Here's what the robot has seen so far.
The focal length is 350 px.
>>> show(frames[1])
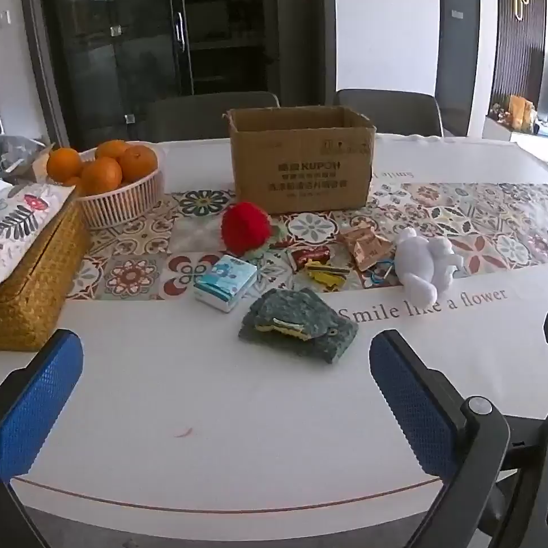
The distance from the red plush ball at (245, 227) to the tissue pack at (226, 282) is 3.5 inches.
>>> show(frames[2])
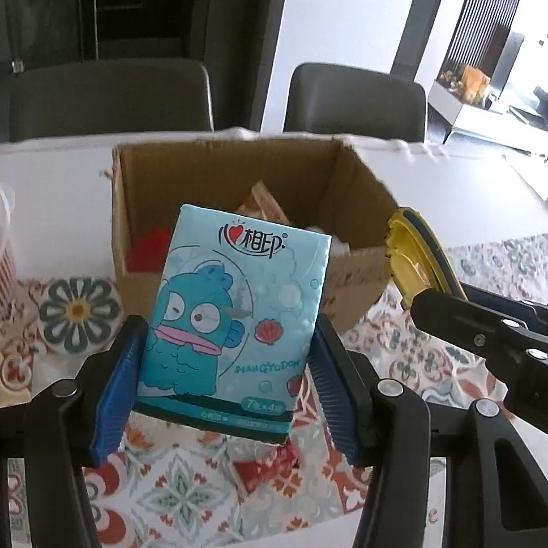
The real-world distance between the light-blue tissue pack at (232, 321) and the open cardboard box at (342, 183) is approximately 11.5 inches.
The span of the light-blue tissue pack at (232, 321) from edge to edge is 2.0 inches.
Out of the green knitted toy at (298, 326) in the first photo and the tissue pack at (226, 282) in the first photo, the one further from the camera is the tissue pack.
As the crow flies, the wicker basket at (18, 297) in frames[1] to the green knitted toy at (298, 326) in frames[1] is 12.4 inches.
